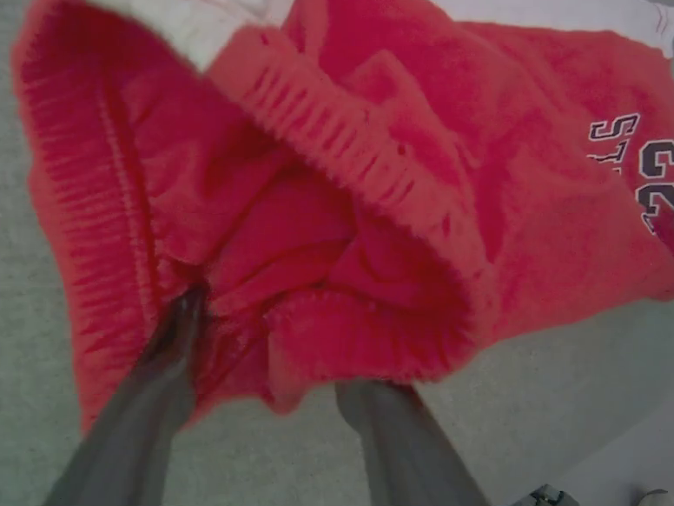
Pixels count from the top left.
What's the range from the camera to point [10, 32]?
9.8 centimeters
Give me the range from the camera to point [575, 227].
17.8 centimeters
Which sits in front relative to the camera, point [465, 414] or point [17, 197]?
Point [17, 197]
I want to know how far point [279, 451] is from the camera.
12.7 centimeters
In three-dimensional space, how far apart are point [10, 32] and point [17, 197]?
4.4 centimeters
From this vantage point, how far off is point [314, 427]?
13.2 centimeters
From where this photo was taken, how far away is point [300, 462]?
13.0 centimeters
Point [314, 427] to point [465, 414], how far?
6.8 centimeters
